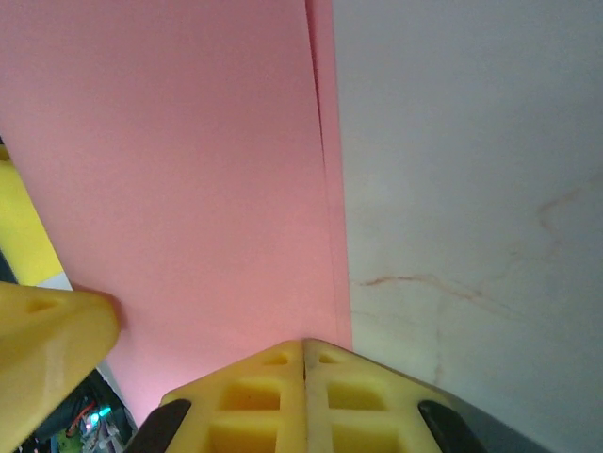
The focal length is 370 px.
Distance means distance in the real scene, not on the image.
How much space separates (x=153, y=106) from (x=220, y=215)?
33 millimetres

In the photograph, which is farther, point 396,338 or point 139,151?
point 139,151

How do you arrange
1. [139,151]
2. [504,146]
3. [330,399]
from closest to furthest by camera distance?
[504,146] < [330,399] < [139,151]

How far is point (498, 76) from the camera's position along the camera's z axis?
0.148ft

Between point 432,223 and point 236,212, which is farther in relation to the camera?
point 236,212

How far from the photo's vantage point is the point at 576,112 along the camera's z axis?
41 mm

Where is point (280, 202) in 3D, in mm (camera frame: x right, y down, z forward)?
(-4, -5, 81)

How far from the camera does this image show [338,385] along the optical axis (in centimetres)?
7.1

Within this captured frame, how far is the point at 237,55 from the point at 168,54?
0.022 meters

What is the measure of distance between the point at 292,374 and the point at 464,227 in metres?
0.042

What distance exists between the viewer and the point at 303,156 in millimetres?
73

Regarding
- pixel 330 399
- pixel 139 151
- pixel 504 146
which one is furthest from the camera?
pixel 139 151

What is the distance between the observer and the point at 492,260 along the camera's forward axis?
53 mm

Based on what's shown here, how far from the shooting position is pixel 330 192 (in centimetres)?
7.1

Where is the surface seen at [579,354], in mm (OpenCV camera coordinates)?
(38, 17, 49)

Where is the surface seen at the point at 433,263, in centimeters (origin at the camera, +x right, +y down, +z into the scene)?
(2.2, 0.6, 6.0)

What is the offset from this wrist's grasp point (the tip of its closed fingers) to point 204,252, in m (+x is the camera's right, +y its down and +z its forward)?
(-0.028, -0.026, 0.011)

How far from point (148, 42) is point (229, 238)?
5.0 centimetres

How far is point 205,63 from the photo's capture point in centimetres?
7.8

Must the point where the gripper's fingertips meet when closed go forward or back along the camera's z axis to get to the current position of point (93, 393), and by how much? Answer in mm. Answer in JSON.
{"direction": "forward", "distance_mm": 308}

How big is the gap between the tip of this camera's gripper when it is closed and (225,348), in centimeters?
3.7

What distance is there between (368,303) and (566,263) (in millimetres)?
35

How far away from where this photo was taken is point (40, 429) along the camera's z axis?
369 mm

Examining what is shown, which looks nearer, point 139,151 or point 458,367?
point 458,367

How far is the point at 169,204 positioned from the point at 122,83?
0.034 meters

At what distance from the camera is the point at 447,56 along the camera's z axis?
4.9 centimetres

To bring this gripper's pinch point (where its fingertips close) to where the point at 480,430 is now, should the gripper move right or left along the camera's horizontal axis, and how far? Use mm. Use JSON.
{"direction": "right", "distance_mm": 31}
